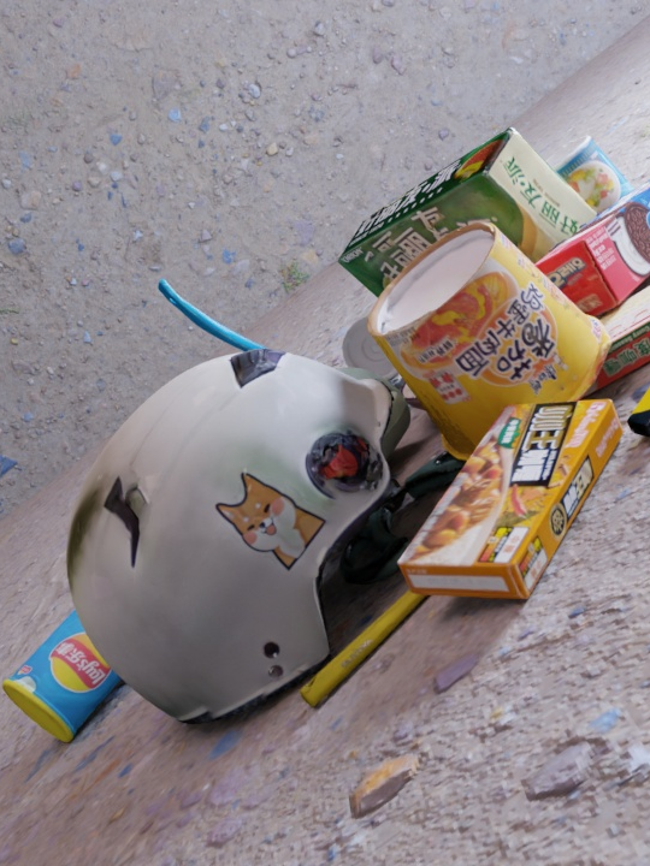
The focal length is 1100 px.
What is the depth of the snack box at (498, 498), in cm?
63.1
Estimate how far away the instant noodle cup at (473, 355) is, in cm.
74.7
